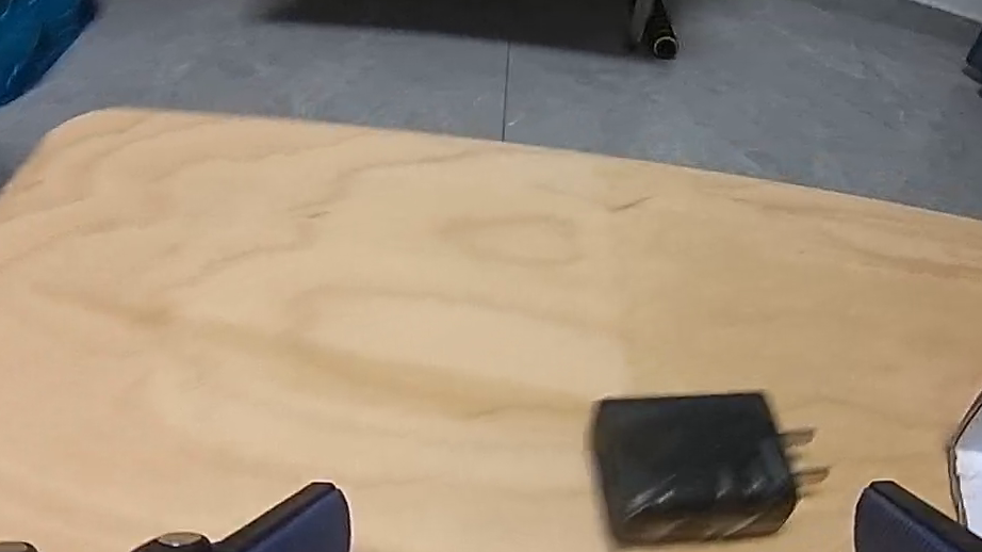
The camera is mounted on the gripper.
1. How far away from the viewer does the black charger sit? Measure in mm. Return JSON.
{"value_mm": 184}
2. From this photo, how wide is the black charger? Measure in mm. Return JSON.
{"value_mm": 51}
